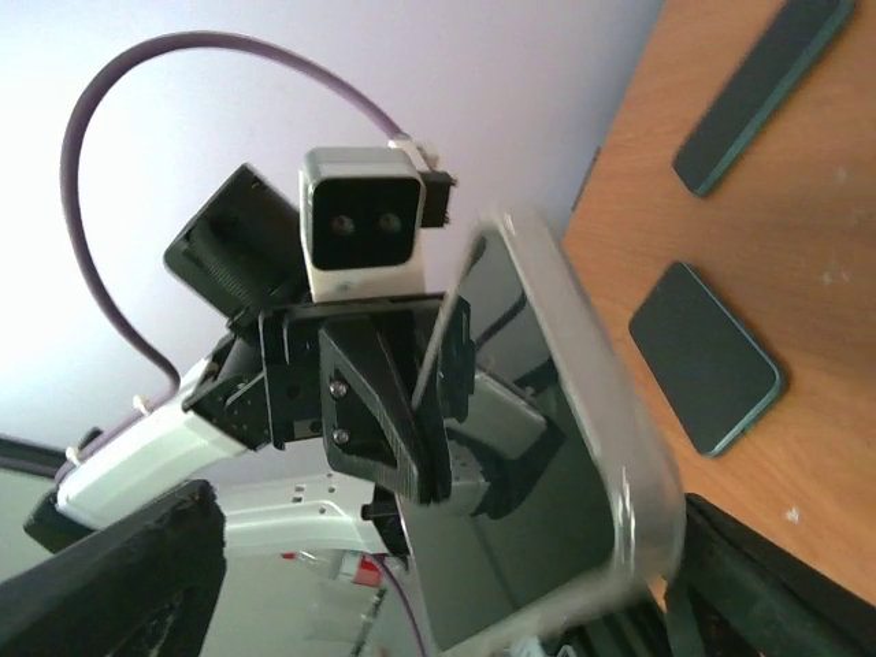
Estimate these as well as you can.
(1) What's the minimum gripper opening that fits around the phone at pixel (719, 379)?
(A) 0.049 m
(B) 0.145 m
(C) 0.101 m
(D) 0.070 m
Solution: D
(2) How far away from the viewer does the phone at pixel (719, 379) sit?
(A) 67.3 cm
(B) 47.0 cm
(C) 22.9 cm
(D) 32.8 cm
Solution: D
